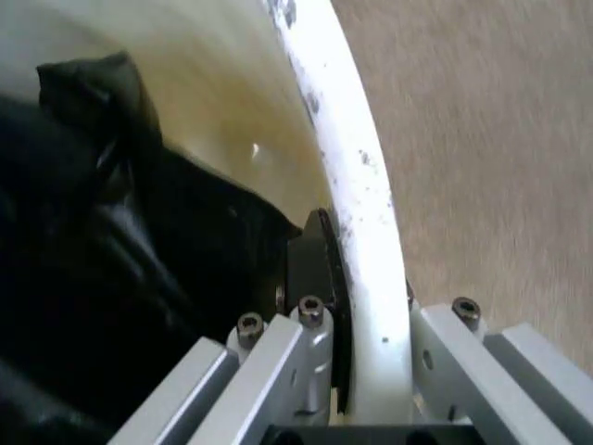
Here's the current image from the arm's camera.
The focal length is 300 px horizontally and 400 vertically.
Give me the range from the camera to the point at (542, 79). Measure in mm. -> Approximately 376 millimetres.
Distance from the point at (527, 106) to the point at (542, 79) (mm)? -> Straight line: 30 millimetres.
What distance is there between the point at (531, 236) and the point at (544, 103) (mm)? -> Just about 127 millimetres.
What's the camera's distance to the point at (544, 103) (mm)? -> It's about 374 millimetres away.
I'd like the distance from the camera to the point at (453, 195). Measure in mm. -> It's roughly 400 millimetres from the lens.
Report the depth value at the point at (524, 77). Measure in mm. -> I'd say 381 millimetres.
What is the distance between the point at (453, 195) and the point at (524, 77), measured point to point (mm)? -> 141 millimetres or so.
